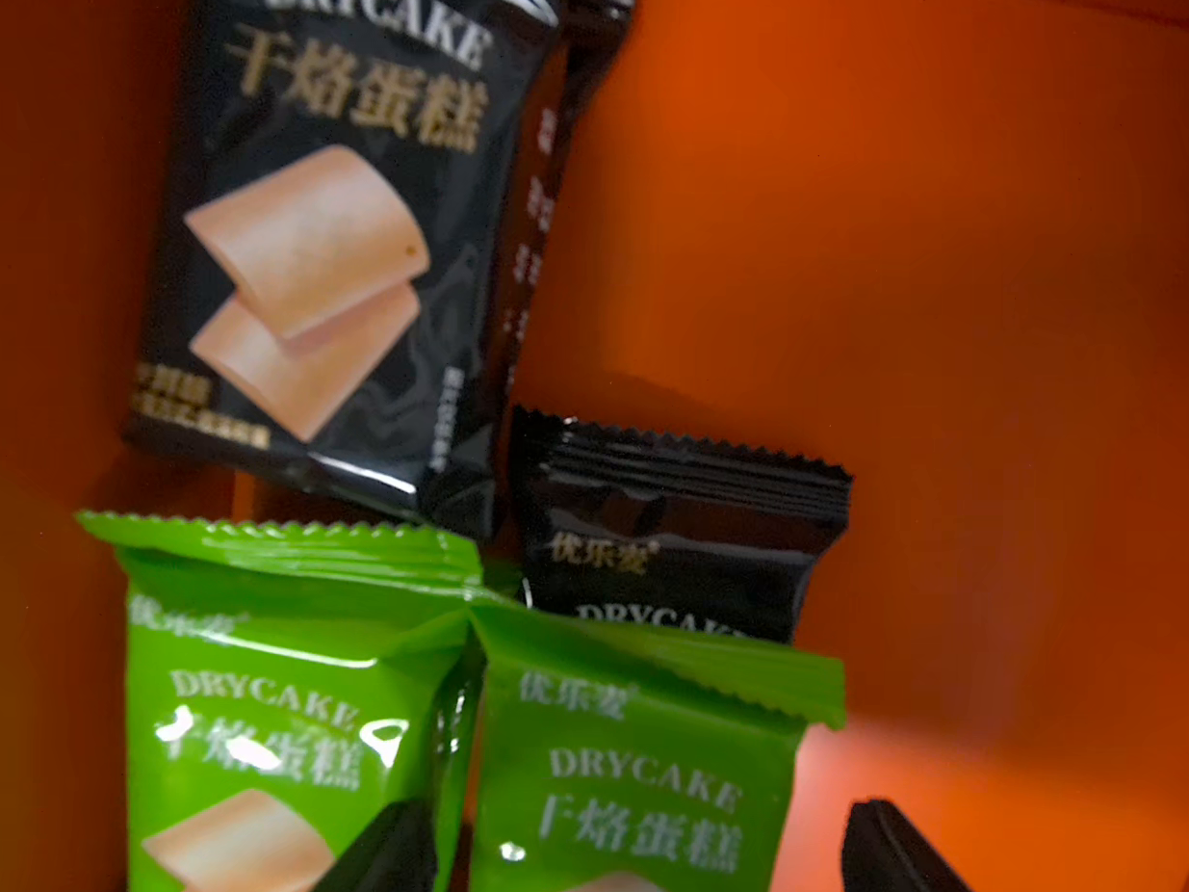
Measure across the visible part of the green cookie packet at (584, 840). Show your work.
Actual size: about 4.5 cm
Endpoints: (474, 826), (773, 864)
Apparent size = sqrt((773 - 474)^2 + (864 - 826)^2) = 301 px
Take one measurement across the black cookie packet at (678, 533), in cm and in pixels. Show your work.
Actual size: about 5.0 cm
Endpoints: (515, 507), (818, 557)
Apparent size = sqrt((818 - 515)^2 + (557 - 507)^2) = 307 px
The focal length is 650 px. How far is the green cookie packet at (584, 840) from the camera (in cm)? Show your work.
Depth = focal length * actual size / apparent size = 650 * 4.5 / 301 = 9.7 cm
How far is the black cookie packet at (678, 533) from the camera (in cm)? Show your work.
Depth = focal length * actual size / apparent size = 650 * 5.0 / 307 = 10.6 cm
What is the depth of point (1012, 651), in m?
0.116
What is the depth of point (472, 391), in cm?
9.4
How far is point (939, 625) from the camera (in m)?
0.116
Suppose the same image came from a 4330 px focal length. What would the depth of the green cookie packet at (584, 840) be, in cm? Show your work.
Depth = focal length * actual size / apparent size = 4330 * 4.5 / 301 = 64.7 cm
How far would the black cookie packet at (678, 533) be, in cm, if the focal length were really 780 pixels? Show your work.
Depth = focal length * actual size / apparent size = 780 * 5.0 / 307 = 12.7 cm
